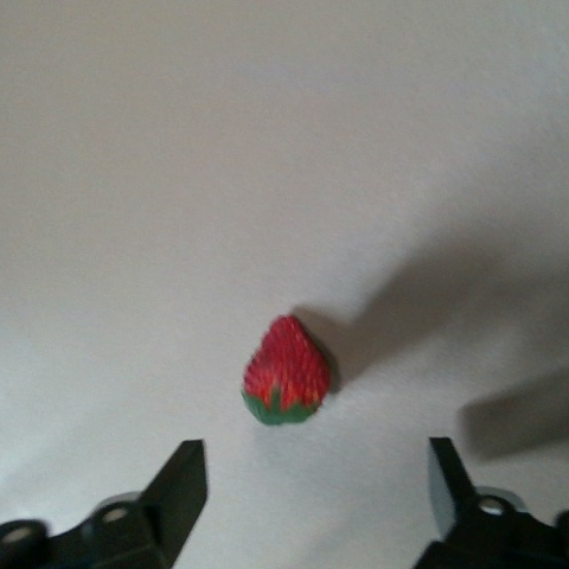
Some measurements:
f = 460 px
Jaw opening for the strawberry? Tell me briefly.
About 1.2 inches across.
